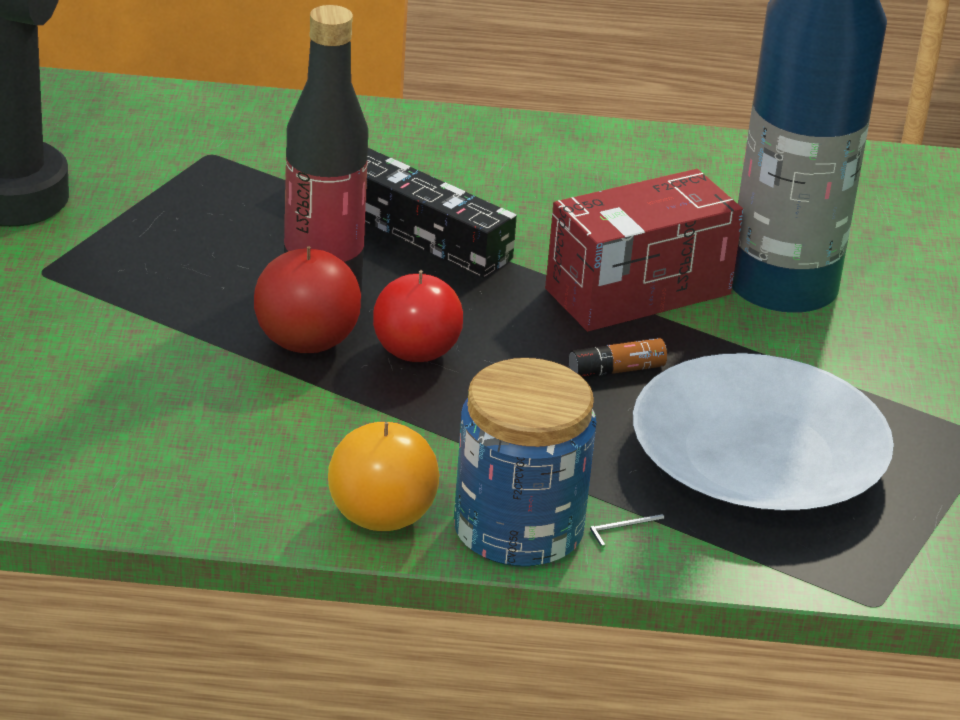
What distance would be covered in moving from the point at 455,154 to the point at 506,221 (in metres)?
0.18

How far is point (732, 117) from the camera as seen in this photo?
11.806ft

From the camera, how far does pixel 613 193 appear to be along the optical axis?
5.956 ft

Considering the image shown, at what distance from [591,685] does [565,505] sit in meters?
1.04

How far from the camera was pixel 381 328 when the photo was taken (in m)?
1.73

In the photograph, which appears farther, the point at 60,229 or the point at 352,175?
the point at 60,229

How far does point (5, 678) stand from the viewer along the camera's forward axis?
250.1cm

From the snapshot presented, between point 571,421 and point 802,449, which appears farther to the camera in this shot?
point 802,449

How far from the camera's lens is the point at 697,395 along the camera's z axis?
172.3 centimetres

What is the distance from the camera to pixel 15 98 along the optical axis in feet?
5.99

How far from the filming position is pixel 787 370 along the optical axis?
1.74m

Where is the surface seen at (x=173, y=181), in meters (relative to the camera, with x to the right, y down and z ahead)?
(-0.249, -0.145, 1.942)

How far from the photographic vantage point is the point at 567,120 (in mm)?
2068

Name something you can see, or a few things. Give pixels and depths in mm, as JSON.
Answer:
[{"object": "hex key", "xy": [621, 524], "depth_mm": 1610}, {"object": "battery", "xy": [618, 358], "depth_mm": 1746}]

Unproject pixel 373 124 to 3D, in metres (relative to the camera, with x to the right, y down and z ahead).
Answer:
(-0.091, -0.201, 2.040)

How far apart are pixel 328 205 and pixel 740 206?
1.030 ft

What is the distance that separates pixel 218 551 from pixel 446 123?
1.978 ft

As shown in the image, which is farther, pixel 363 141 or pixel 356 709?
pixel 356 709
